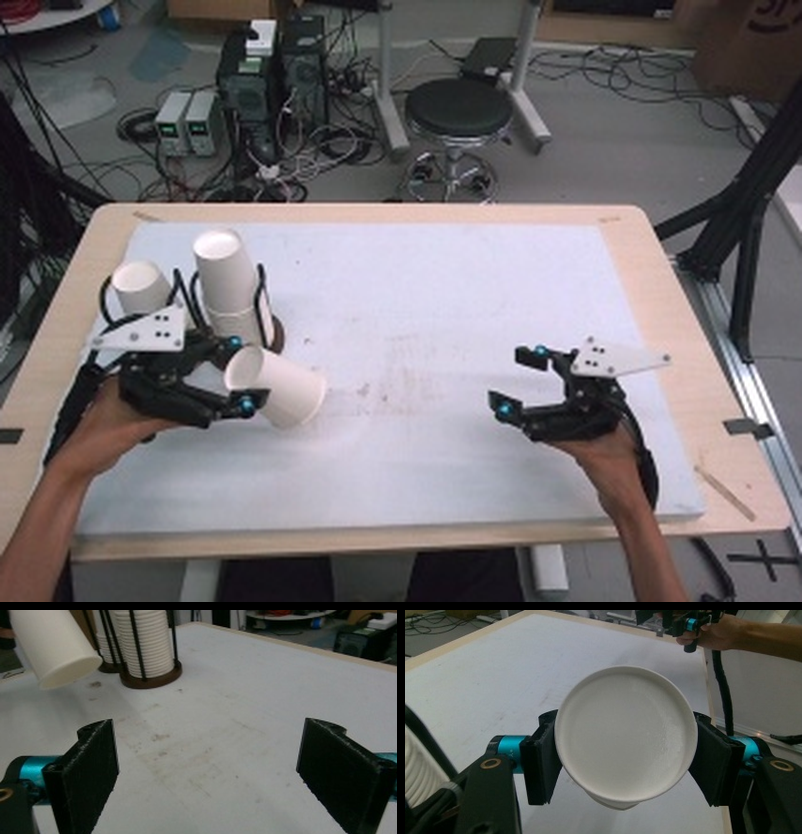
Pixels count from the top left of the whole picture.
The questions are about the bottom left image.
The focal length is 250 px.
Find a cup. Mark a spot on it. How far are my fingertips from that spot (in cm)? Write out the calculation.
Where the fingertips would meet: pixel (207, 761), depth ≈ 11.2 cm
Cup: pixel (53, 645), depth ≈ 23.1 cm
Ahead = object depth − fingertip depth = 23.1 − 11.2 = 11.9 cm
Right of the fingertips ≈ -13.4 cm
Down from the fingertips ≈ -10.2 cm
Total distance = √(ahead² + right² + down²) = √(11.9² + (-13.4)² + (-10.2)²) = 20.6 cm
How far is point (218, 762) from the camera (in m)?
0.247
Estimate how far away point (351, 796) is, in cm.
7.6
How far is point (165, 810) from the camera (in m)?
0.210
